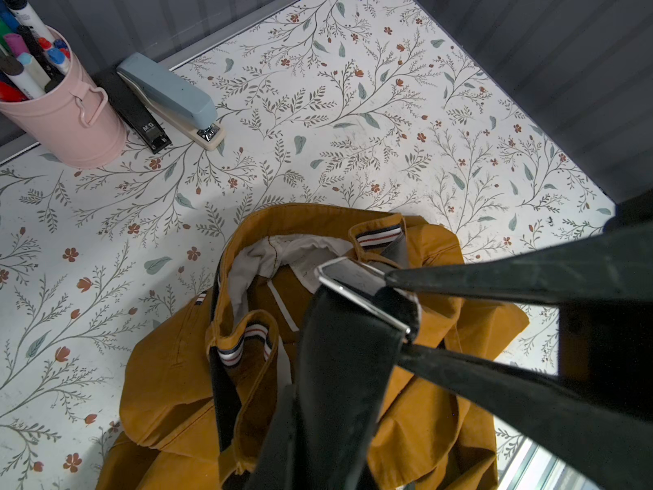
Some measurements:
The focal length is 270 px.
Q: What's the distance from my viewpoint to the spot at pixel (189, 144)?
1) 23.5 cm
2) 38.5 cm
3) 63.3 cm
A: 2) 38.5 cm
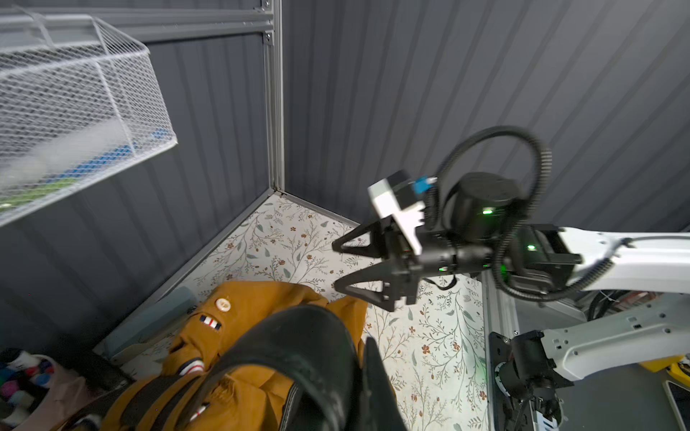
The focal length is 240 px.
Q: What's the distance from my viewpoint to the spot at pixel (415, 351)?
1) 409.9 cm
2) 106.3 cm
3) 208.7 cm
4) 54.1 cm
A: 4) 54.1 cm
